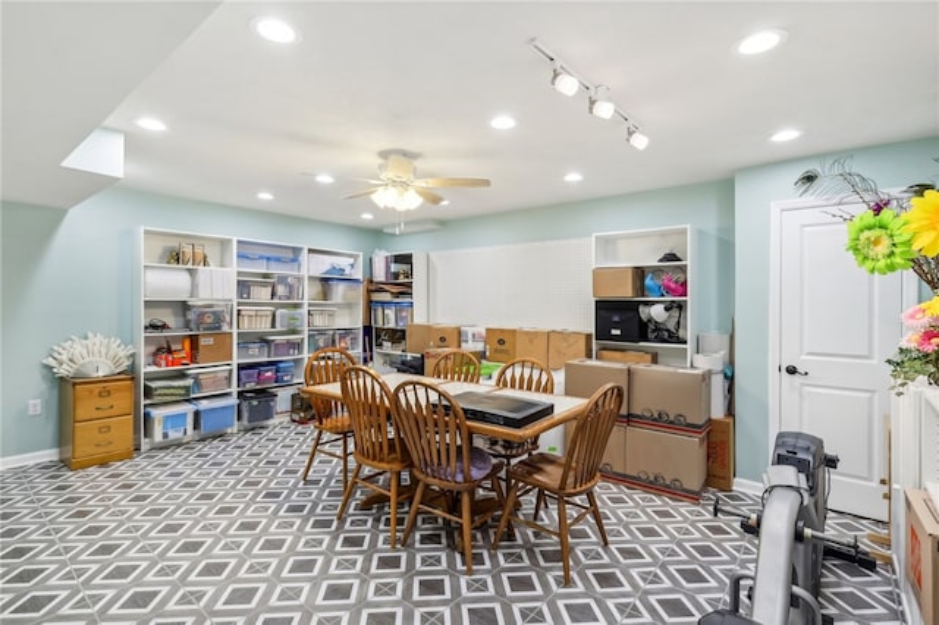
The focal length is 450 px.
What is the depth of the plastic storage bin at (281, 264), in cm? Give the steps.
Edges: (267, 262), (300, 264)
Physical size: about 40.0 cm
Size in pixels = sqrt((300 - 267)^2 + (264 - 262)^2) = 33 px
Depth = focal length * physical size / size in pixels = 450 * 40.0 / 33 = 545.5 cm
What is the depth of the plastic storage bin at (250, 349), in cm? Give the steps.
Edges: (237, 350), (268, 349)
Physical size: about 34.0 cm
Size in pixels = sqrt((268 - 237)^2 + (350 - 349)^2) = 31 px
Depth = focal length * physical size / size in pixels = 450 * 34.0 / 31 = 493.5 cm
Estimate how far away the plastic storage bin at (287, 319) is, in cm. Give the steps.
Edges: (274, 319), (304, 319)
Physical size: about 34.5 cm
Size in pixels = 304 - 274 = 30 px
Depth = focal length * physical size / size in pixels = 450 * 34.5 / 30 = 517.5 cm
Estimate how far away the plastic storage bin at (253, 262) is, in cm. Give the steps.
Edges: (237, 260), (267, 261)
Physical size: about 34.4 cm
Size in pixels = sqrt((267 - 237)^2 + (261 - 260)^2) = 30 px
Depth = focal length * physical size / size in pixels = 450 * 34.4 / 30 = 516.0 cm
